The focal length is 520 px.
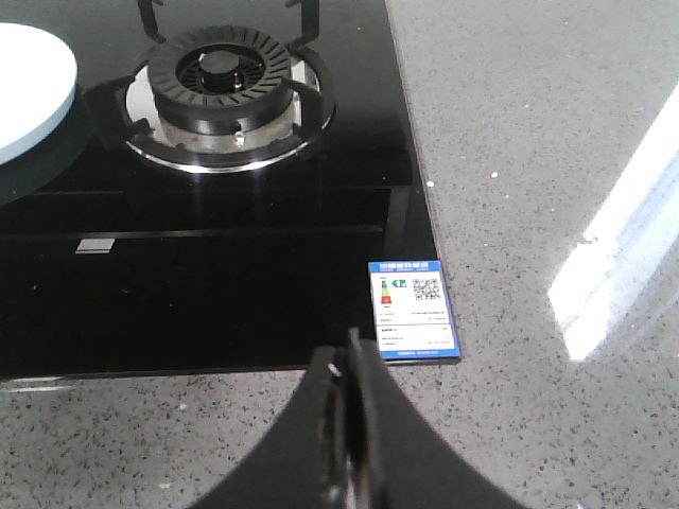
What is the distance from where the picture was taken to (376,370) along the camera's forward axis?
98 millimetres

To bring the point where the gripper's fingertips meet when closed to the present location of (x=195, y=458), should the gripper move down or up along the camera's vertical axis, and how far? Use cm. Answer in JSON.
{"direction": "down", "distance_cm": 7.5}

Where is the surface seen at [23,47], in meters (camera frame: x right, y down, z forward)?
(-0.264, -0.165, 0.445)

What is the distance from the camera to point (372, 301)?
31.1 cm

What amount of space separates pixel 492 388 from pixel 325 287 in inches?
4.34

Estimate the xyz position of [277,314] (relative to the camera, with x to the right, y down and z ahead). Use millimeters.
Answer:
(-34, 42, 306)

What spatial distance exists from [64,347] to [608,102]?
0.450 metres

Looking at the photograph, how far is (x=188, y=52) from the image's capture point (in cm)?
41.4

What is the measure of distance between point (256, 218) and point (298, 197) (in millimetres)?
34

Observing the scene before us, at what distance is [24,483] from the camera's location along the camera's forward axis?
253 millimetres

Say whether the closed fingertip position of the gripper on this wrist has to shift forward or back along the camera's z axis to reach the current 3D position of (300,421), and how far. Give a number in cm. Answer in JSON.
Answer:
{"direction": "back", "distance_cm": 3.4}

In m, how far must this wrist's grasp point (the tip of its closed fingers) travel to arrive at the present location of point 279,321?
0.190

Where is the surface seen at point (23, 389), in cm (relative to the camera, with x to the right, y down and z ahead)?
(-16.7, 7.9, 28.1)

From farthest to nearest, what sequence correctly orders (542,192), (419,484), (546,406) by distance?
(542,192) → (546,406) → (419,484)

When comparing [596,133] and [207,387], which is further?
[596,133]

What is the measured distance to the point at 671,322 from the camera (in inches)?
12.42

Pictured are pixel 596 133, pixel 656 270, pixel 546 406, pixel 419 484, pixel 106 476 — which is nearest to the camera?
pixel 419 484

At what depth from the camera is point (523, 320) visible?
314 mm

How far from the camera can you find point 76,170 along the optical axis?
1.232ft

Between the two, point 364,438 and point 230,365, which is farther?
point 230,365

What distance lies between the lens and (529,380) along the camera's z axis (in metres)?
0.290

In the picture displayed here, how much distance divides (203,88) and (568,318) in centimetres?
30.2

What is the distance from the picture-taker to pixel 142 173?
374 millimetres

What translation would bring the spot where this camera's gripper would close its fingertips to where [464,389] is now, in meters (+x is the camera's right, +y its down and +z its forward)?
(0.067, 0.049, 0.170)

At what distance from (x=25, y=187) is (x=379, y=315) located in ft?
0.855

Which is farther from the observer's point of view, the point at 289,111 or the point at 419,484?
the point at 289,111

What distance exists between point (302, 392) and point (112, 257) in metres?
0.274
